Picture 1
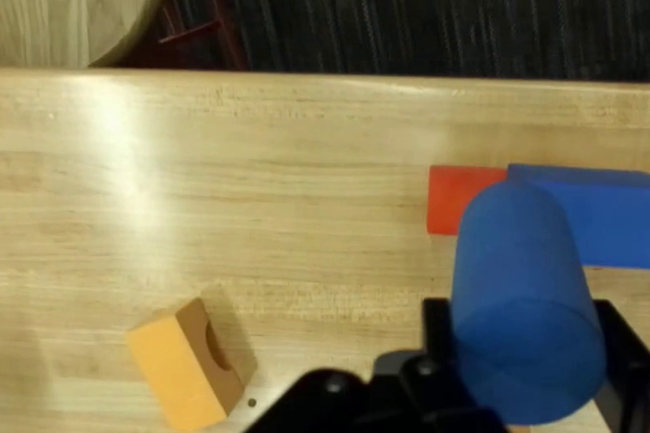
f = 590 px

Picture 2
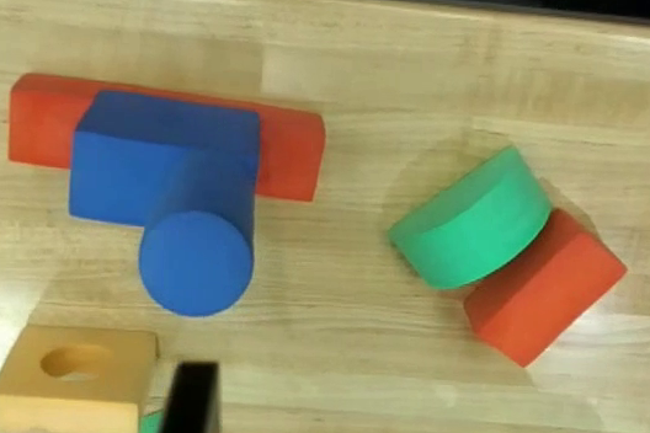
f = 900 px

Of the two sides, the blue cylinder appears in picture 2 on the left.
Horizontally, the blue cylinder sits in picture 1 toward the right.
